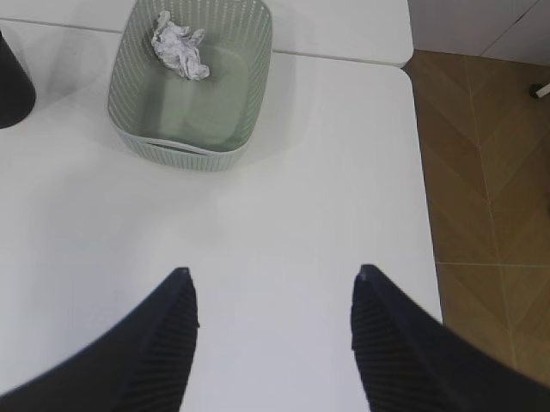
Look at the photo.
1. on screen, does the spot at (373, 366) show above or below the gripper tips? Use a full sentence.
In the frame, the spot at (373, 366) is below the gripper tips.
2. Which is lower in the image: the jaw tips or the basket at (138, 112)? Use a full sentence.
The jaw tips are lower in the image.
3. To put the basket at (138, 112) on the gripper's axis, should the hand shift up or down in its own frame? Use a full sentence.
For pointing at the basket at (138, 112), the required vertical shift in the gripper's own frame is down.
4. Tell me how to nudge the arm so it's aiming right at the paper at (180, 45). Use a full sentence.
Lining the jaws up with the paper requires a translation of 3.9 inches to the left and 0.9 inches up.
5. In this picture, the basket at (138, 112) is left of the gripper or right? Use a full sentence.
To bring the tool in line with the basket, nudge it left.
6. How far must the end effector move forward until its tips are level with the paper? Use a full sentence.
For the fingertips to be even with the paper, the arm must advance 16.5 inches.
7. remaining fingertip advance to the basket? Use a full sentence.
The fingertips would draw level with the basket after a forward move of 15.6 inches.
